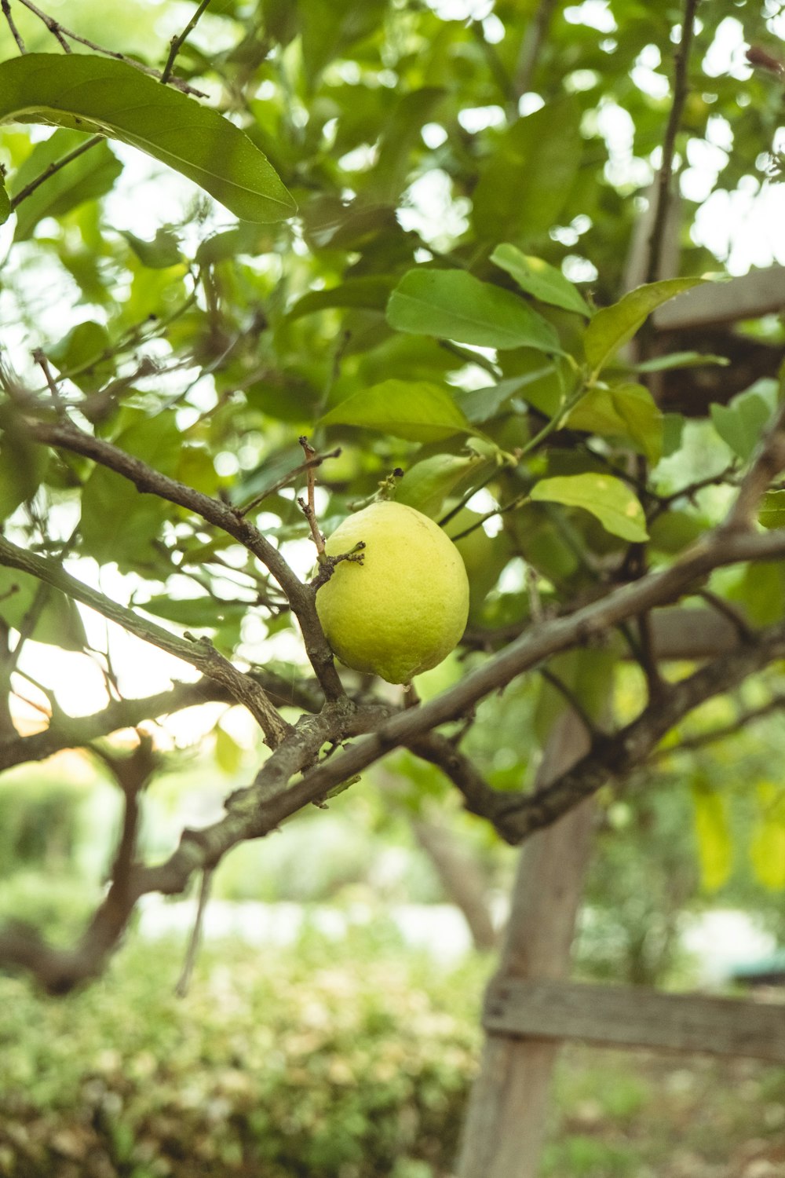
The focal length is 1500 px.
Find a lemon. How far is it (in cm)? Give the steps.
Location: (394, 593)
Edges: (394, 503), (394, 682)
Span in the image = 682 - 503 = 179 px
Real span ≈ 7.5 cm
Depth = focal length * real span / span in the image = 1500 * 7.5 / 179 = 62.8 cm
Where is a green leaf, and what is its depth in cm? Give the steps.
Location: (466, 311)
Edges: (392, 294), (556, 336)
Span in the image = sqrt((556 - 392)^2 + (336 - 294)^2) = 169 px
Real span ≈ 8.0 cm
Depth = focal length * real span / span in the image = 1500 * 8.0 / 169 = 71.0 cm
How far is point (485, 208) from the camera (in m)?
0.899
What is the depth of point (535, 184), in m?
0.893
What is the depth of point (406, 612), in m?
0.625
